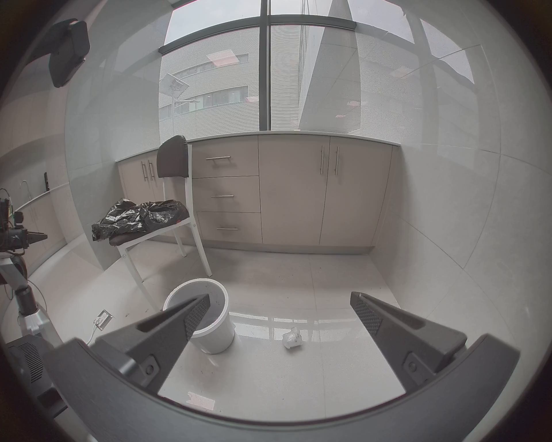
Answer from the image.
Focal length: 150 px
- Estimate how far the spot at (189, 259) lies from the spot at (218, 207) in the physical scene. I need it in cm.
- 45.9 centimeters.
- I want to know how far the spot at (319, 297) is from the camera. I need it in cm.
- 71.6 centimeters.
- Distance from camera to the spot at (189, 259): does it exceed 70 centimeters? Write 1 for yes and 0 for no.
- 1
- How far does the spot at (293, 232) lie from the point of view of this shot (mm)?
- 933 millimeters.
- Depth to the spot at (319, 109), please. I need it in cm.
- 102.0 centimeters.
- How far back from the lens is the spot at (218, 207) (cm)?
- 91.4 centimeters.
